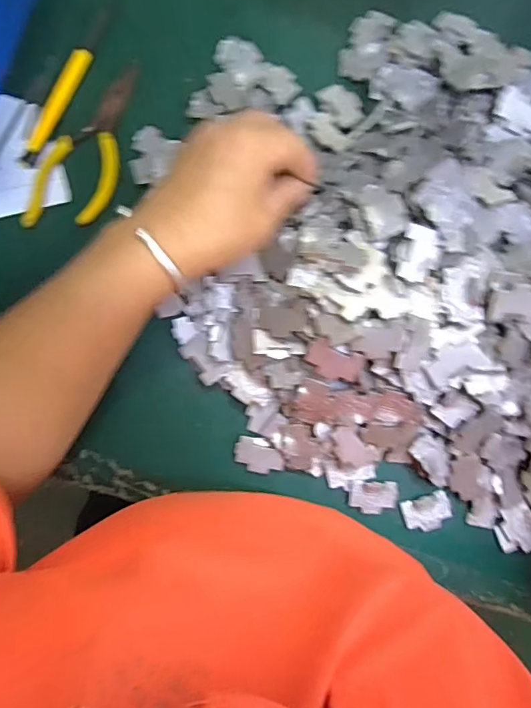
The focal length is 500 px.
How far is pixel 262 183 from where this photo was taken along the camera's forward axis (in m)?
0.282

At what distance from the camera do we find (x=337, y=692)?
0.179 m

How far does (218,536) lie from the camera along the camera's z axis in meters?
0.242

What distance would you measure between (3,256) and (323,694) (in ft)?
1.163

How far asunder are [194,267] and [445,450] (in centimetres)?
22.9

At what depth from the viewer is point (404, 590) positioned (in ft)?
0.859

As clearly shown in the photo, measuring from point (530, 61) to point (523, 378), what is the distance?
0.252 m

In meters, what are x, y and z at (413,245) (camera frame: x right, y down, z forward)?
(0.096, -0.069, 0.327)

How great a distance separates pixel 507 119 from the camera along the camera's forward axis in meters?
0.367

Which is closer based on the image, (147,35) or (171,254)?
(171,254)

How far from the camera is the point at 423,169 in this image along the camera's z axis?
33.7 centimetres

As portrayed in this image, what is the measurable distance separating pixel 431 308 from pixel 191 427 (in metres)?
0.187

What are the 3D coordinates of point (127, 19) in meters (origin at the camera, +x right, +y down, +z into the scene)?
(-0.103, -0.247, 0.378)

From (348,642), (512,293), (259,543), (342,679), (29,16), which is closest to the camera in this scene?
(342,679)

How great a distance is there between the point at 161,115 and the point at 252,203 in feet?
0.485

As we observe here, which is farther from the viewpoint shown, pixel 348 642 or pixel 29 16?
pixel 29 16

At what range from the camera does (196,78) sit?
1.247 feet

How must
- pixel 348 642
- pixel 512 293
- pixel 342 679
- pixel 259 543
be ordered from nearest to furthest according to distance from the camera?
pixel 342 679 → pixel 348 642 → pixel 259 543 → pixel 512 293

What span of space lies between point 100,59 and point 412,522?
0.412 meters

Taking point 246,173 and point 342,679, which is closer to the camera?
point 342,679

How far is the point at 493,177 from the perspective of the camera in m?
0.352

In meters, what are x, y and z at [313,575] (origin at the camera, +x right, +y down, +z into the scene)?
(0.024, 0.110, 0.242)

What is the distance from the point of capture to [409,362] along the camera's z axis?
0.321 meters
